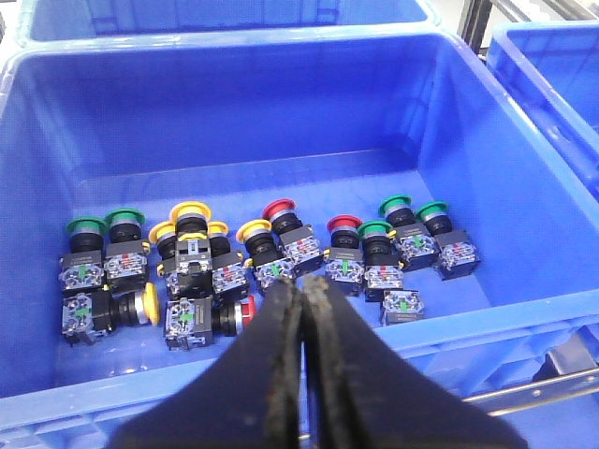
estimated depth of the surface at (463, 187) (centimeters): 47.3
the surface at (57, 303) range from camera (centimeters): 40.4
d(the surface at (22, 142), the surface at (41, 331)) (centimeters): 15.4
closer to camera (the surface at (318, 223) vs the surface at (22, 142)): surface at (22, 142)
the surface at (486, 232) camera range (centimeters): 44.3
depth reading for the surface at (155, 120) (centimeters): 48.0
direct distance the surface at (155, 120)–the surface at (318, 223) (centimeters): 20.4
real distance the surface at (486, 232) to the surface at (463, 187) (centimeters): 5.4
